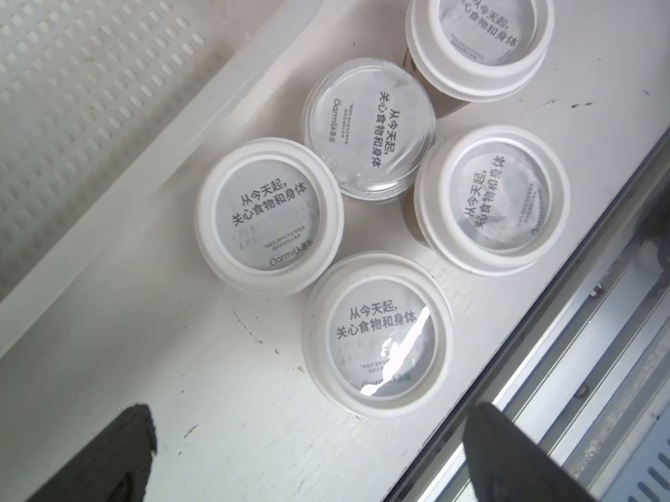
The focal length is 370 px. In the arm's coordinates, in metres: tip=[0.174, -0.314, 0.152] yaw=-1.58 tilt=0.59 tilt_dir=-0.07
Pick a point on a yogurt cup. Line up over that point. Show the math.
Yogurt cup: pixel (269, 212)
Spot straight below the gripper: (306, 352)
Error right in the picture ~ -0.018 m
Error up in the picture ~ 0.061 m
Picture right, in the arm's axes = (cos(yaw), sin(yaw)) = (cos(-1.58), sin(-1.58)) = (-0.009, -1.000)
Picture up, in the arm's axes = (-sin(yaw), cos(yaw)) = (1.000, -0.009)
Move = error right * picture right + error up * picture up = -0.018 * (-0.009, -1.000) + 0.061 * (1.000, -0.009) = (0.061, 0.017) m
Goal = tip + move = (0.174, -0.314) + (0.061, 0.017) = (0.235, -0.297) m
Length of the move = sqrt(0.061**2 + 0.017**2) = 0.063 m
Lined up before the move (within 0.02 m)? 0.063 >= 0.02, so no
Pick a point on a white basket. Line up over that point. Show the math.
White basket: pixel (95, 17)
Spot straight below the gripper: (306, 352)
Error right in the picture ~ -0.142 m
Error up in the picture ~ 0.195 m
Picture right, in the arm's axes = (cos(yaw), sin(yaw)) = (cos(-1.58), sin(-1.58)) = (-0.009, -1.000)
Picture up, in the arm's axes = (-sin(yaw), cos(yaw)) = (1.000, -0.009)
Move = error right * picture right + error up * picture up = -0.142 * (-0.009, -1.000) + 0.195 * (1.000, -0.009) = (0.196, 0.140) m
Goal = tip + move = (0.174, -0.314) + (0.196, 0.140) = (0.370, -0.174) m
Length of the move = sqrt(0.196**2 + 0.140**2) = 0.241 m
Lined up before the move (within 0.02 m)? 0.241 >= 0.02, so no
